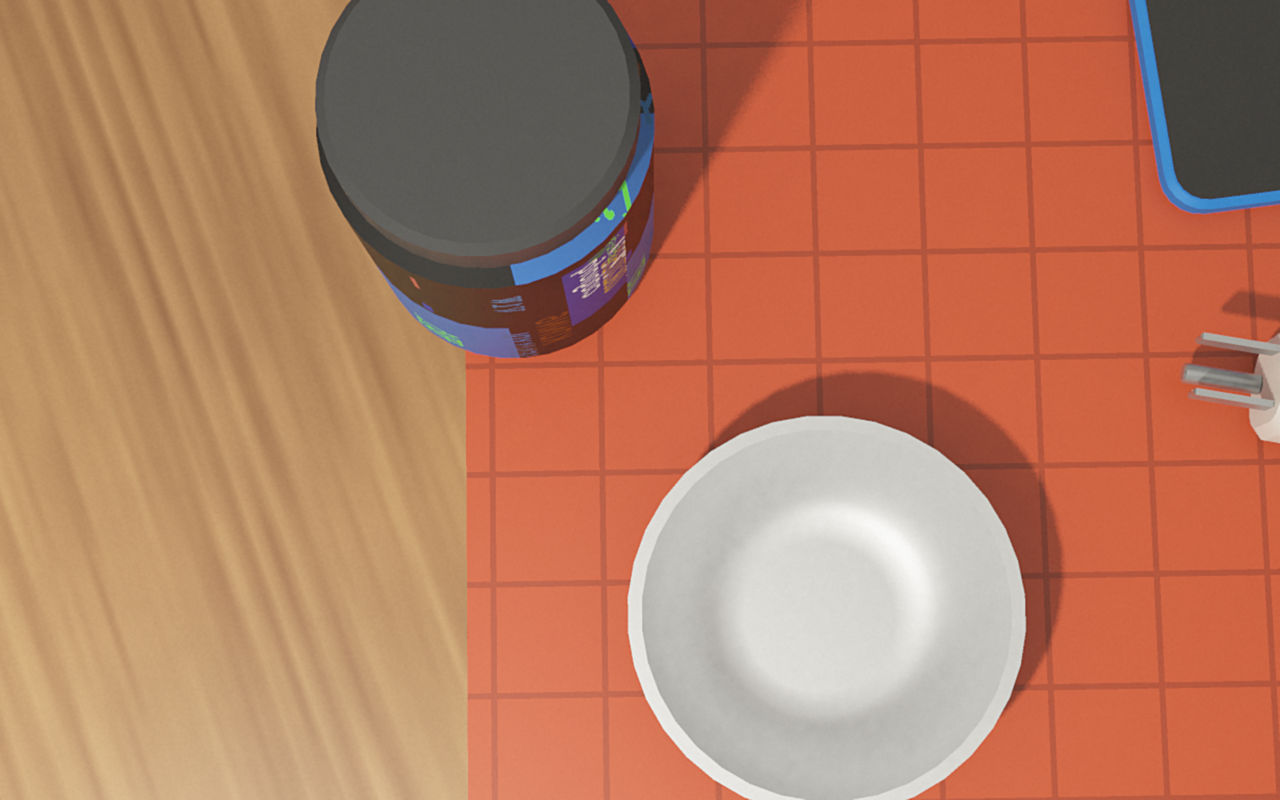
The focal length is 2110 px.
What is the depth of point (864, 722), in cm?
48.0
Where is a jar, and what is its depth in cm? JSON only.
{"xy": [492, 163], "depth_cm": 38.6}
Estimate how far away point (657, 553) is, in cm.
46.9
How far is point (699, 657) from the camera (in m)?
0.480
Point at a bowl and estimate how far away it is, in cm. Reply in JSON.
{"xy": [826, 613], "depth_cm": 48.5}
